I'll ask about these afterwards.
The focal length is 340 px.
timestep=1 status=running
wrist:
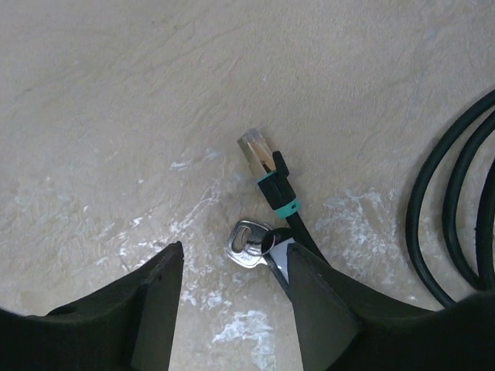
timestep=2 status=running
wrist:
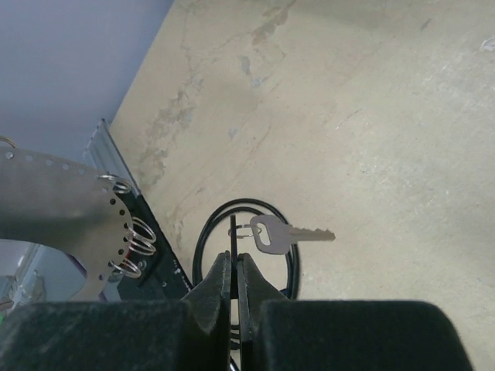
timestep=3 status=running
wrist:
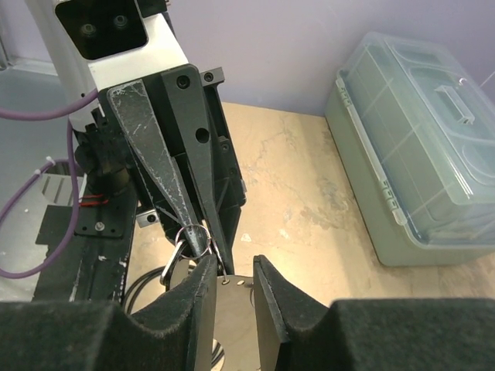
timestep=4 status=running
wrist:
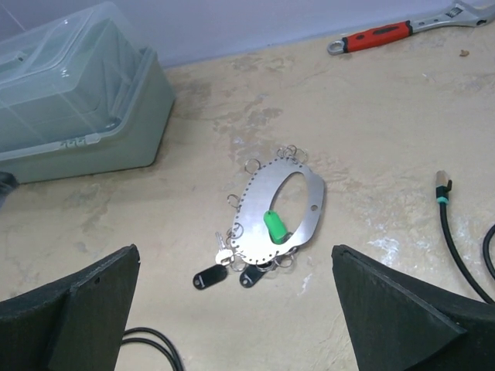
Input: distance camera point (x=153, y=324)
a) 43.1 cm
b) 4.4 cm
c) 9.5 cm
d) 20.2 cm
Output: a) 43.1 cm
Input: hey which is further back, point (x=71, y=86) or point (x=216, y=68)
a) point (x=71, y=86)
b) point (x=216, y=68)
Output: b) point (x=216, y=68)
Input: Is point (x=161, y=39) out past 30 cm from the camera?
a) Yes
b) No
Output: a) Yes
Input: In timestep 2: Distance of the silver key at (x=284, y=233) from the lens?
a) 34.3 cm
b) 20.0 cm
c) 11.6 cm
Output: a) 34.3 cm
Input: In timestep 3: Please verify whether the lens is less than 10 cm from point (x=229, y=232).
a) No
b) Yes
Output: a) No
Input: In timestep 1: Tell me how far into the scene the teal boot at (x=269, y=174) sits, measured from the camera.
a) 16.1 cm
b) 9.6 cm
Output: a) 16.1 cm
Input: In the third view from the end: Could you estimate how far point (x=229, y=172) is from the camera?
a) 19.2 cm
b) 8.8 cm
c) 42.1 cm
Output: c) 42.1 cm
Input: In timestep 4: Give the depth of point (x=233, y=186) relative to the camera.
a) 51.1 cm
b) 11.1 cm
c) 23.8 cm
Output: a) 51.1 cm
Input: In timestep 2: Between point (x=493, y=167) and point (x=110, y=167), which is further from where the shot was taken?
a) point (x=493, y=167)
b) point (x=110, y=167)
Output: b) point (x=110, y=167)
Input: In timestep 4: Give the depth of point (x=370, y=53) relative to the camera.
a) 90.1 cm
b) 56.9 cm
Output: b) 56.9 cm
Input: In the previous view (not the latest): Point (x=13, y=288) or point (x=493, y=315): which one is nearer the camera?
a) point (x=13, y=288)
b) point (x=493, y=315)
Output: b) point (x=493, y=315)
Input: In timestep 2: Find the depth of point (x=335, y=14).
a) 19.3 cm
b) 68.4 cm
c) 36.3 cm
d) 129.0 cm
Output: c) 36.3 cm
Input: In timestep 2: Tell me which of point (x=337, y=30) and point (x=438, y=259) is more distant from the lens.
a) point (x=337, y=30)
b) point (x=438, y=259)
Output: a) point (x=337, y=30)
